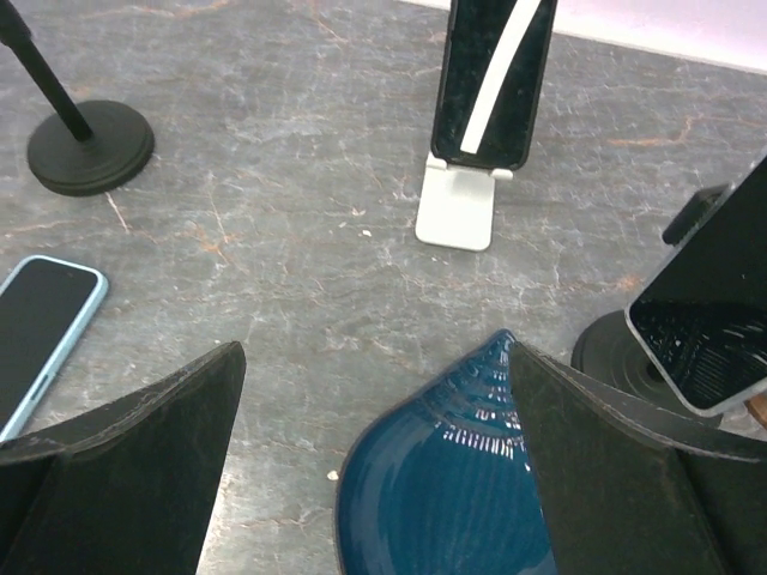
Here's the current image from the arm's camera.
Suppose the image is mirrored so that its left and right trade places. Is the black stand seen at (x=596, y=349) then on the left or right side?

Left.

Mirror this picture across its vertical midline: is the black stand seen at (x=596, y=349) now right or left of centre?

Left.

